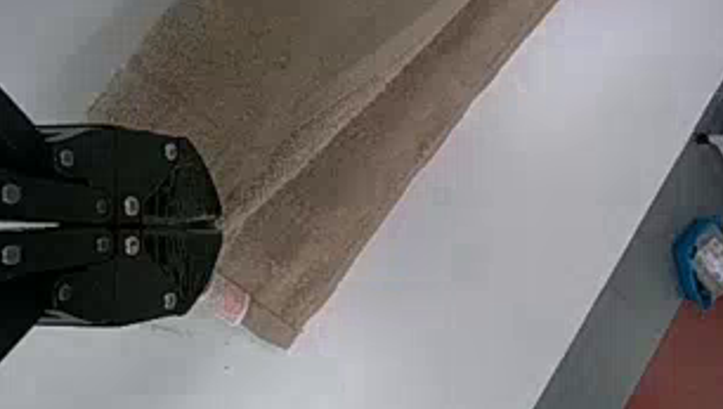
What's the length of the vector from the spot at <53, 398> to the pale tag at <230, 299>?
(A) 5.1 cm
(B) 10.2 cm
(B) 10.2 cm
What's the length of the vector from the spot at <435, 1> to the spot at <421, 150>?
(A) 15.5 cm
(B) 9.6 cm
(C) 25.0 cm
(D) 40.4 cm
(B) 9.6 cm
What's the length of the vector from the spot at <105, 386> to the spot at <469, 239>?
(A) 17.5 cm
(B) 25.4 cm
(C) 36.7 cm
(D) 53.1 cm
(B) 25.4 cm
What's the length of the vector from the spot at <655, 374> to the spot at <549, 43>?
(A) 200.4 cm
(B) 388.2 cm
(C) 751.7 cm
(A) 200.4 cm
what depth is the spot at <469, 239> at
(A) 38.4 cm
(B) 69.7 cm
(A) 38.4 cm
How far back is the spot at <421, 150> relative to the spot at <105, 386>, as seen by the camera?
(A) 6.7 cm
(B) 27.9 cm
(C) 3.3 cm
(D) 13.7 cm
(A) 6.7 cm
